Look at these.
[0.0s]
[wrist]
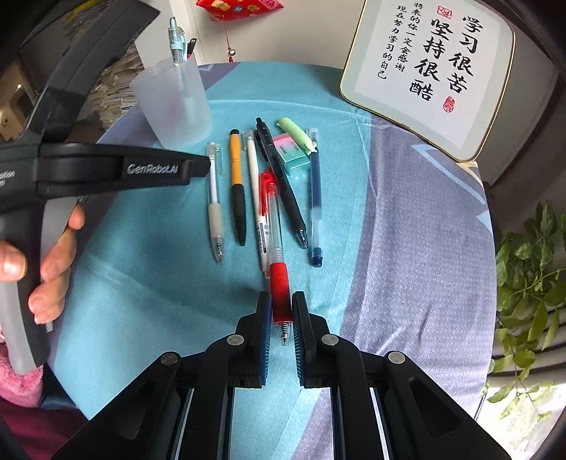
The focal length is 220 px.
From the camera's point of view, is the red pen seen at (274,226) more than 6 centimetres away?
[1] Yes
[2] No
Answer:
1
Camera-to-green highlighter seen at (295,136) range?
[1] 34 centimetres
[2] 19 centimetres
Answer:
2
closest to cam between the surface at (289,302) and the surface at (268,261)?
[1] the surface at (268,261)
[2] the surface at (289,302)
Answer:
2
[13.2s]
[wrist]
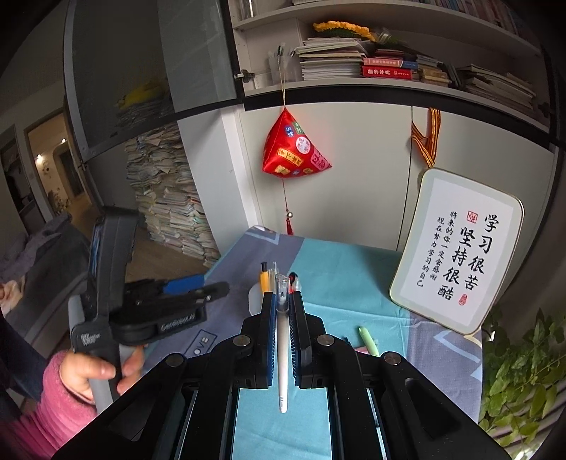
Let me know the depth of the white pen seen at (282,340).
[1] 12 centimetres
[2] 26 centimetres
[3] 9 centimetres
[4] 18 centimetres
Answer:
1
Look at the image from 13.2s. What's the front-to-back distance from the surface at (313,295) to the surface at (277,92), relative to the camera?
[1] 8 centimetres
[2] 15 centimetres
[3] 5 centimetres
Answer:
2
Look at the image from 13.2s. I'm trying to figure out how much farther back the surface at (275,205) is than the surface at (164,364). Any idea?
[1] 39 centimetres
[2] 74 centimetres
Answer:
2
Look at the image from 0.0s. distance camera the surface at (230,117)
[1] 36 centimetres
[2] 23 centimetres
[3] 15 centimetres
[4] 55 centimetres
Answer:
2
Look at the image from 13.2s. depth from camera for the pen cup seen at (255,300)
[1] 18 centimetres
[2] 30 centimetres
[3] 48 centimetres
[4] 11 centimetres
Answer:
2
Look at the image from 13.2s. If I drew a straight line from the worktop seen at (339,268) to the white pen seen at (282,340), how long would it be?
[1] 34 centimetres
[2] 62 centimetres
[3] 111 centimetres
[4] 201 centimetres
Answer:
1
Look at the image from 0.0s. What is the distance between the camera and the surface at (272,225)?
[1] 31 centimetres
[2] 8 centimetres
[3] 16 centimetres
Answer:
3
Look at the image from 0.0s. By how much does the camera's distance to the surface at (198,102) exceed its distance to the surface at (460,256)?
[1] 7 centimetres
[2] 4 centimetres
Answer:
2
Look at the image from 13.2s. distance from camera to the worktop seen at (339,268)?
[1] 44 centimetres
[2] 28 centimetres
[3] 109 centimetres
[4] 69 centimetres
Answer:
1
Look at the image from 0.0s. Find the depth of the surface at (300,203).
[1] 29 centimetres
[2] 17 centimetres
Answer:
2
